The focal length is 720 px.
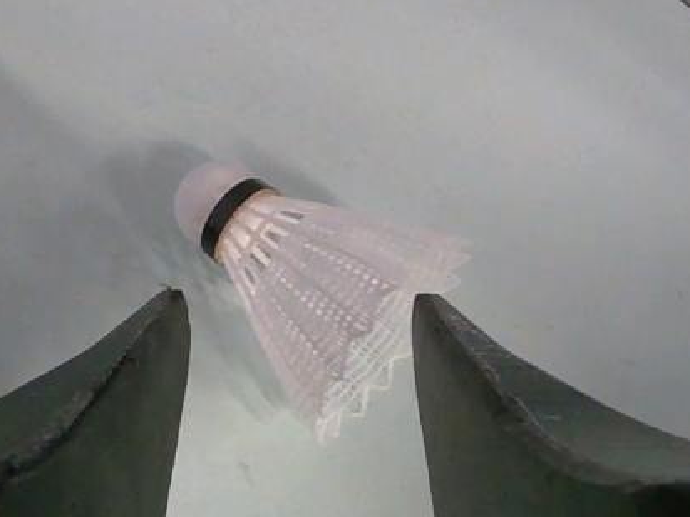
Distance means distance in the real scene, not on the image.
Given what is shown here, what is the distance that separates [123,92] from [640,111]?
0.650ft

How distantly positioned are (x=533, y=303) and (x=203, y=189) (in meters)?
0.113

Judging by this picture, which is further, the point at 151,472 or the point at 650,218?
the point at 650,218

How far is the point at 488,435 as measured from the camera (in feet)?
0.304

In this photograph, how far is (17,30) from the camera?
0.223m

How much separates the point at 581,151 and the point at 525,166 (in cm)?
2.7

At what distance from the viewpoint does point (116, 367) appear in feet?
0.333

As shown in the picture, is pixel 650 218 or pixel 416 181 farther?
pixel 650 218

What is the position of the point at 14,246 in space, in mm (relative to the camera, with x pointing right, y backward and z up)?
(-93, -197, 3)

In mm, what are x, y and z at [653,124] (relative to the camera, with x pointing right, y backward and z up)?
(121, -288, 53)

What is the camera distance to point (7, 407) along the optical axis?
8.8 centimetres

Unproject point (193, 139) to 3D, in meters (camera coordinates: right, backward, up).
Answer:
(-0.049, -0.227, 0.038)

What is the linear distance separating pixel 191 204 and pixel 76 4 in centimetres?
9.1

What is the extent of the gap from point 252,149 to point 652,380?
0.493 ft

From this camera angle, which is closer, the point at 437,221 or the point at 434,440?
the point at 434,440

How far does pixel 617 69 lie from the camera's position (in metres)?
0.295

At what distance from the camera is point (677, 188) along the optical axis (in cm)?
27.7

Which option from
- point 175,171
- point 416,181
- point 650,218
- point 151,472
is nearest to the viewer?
point 151,472

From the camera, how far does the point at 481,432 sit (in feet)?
0.317

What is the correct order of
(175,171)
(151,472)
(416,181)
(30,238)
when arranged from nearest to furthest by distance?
(151,472) < (30,238) < (175,171) < (416,181)

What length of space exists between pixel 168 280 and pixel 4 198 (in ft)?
0.173

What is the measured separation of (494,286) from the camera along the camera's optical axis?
9.37 inches

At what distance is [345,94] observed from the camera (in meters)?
0.251
